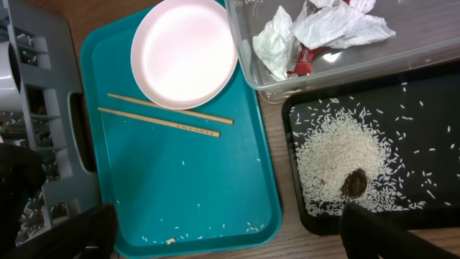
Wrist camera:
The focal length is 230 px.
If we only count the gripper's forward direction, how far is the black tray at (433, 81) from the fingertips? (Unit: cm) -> 22.8
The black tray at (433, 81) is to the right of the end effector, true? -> Yes
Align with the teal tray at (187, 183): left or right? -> left
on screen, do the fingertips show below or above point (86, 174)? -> Below
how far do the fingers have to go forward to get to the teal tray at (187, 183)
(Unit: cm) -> 24.0
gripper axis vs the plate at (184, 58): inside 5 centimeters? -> No
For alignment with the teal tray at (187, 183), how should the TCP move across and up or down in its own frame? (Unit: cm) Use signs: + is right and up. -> -6.8, -17.2
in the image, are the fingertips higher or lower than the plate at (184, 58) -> Lower
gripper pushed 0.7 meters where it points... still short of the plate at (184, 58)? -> No
